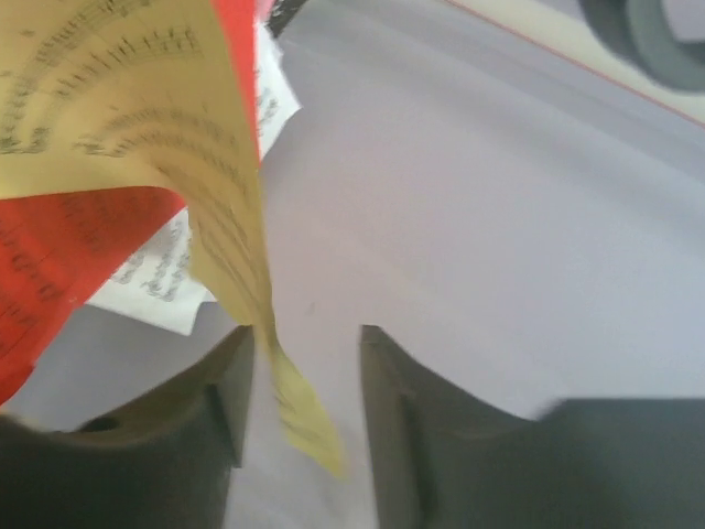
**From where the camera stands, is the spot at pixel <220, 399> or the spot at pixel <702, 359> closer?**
spot at pixel <220, 399>

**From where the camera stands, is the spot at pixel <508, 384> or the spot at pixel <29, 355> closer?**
spot at pixel <29, 355>

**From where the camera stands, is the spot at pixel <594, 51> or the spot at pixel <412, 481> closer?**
spot at pixel <412, 481>

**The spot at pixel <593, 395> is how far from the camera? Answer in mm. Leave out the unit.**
345

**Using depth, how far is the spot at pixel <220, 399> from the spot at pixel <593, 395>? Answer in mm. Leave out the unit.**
329

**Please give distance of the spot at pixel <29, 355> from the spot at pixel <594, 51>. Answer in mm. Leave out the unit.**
399

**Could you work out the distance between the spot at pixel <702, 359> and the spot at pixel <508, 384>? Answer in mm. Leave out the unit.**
132

